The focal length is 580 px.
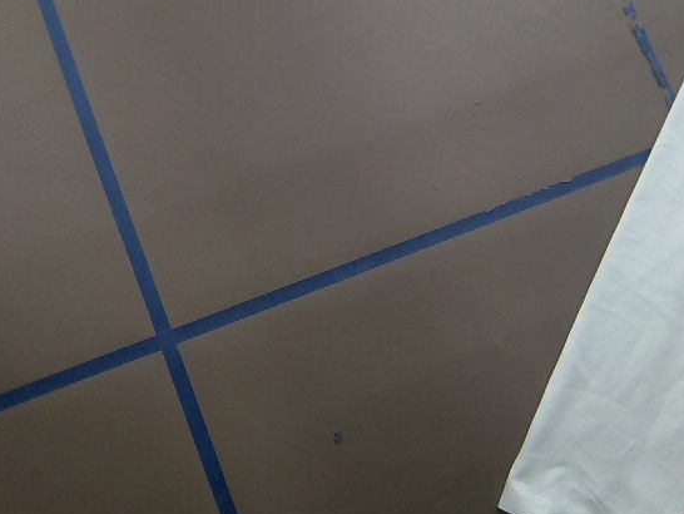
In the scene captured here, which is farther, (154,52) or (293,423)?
(154,52)

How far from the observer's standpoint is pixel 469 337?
1.288ft

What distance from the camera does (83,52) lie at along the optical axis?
402mm

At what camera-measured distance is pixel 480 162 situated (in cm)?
41.2

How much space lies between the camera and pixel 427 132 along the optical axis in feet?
1.355

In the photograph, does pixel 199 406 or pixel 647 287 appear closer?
pixel 199 406

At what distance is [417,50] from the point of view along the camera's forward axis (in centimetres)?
42.2

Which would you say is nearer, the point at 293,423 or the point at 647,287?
the point at 293,423

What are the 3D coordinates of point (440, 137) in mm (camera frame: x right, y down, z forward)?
(70, -85, 413)

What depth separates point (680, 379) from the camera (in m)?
0.397

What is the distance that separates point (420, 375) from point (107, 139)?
0.262 metres

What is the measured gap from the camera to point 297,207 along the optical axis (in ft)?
1.304

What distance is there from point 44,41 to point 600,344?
0.433m

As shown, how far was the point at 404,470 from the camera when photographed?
1.234 feet

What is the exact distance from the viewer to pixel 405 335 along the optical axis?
15.34 inches

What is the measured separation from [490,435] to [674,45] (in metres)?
0.325

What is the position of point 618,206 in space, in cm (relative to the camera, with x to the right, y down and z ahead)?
(19.9, -3.7, 41.6)

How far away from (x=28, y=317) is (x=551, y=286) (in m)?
0.347

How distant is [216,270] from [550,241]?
0.760 feet

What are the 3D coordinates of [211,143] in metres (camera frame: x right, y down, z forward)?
(-0.089, -0.077, 0.400)

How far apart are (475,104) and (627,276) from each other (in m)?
0.162
